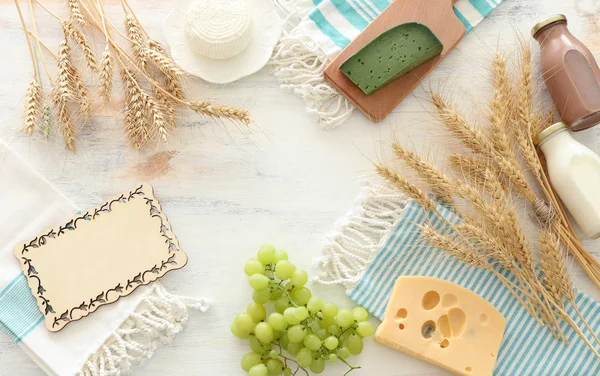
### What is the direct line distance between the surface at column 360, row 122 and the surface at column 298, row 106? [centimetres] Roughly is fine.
7 centimetres

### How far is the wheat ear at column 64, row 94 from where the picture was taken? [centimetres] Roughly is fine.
96 centimetres

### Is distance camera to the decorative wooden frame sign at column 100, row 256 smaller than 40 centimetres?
no

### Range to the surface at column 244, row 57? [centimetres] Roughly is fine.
100 centimetres

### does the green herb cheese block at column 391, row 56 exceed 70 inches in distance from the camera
no

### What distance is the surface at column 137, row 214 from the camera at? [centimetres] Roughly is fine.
98 centimetres

